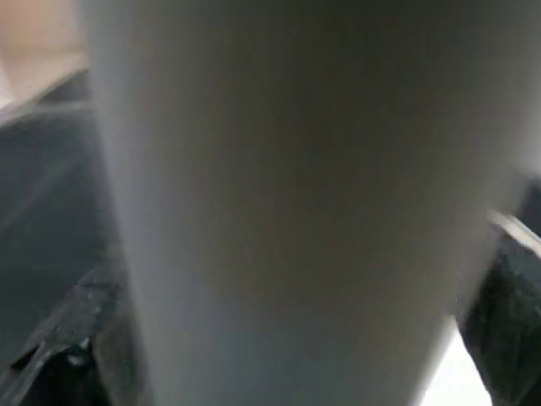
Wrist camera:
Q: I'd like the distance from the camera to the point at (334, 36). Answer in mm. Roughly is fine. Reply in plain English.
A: Roughly 37 mm.
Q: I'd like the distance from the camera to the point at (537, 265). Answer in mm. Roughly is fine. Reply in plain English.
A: Roughly 67 mm.
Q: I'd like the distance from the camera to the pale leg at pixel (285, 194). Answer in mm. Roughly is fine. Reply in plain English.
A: Roughly 46 mm.
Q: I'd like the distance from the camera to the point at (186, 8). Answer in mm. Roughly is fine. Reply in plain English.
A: Roughly 39 mm.
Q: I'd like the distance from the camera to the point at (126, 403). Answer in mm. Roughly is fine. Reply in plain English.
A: Roughly 69 mm.
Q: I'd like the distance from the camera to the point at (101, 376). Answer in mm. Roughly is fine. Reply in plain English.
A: Roughly 64 mm.
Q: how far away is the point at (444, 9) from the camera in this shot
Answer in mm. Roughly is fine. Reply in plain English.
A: The depth is 36 mm.
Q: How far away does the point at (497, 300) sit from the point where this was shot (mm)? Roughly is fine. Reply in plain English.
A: The depth is 70 mm.
